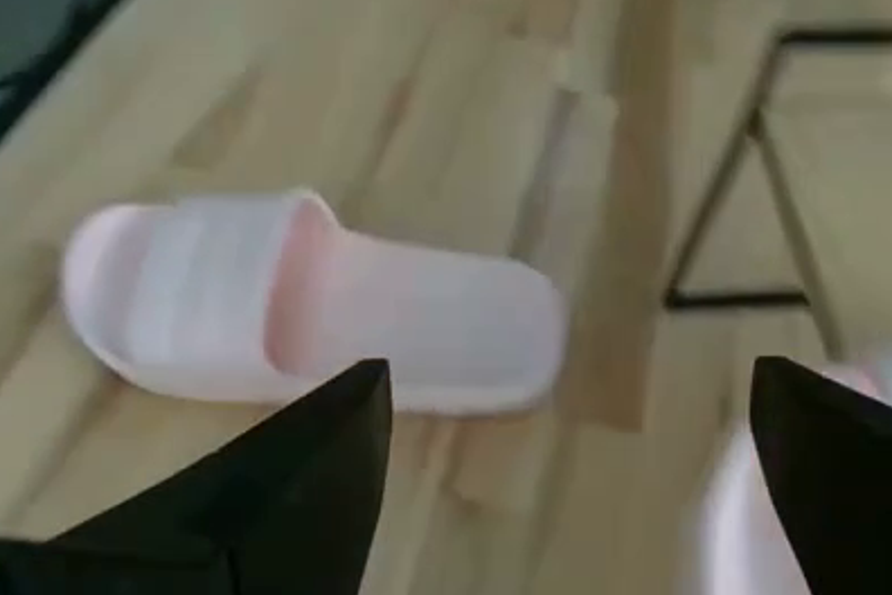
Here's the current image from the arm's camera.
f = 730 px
Q: Tell me which way, left or right, the TCP should go for the pink slide at (230, 296).
A: left
Q: Along the gripper's pointing direction, how far is the fingertip plane from the pink slide at (230, 296) in metres? A rough figure will do. Number only.
A: 0.20
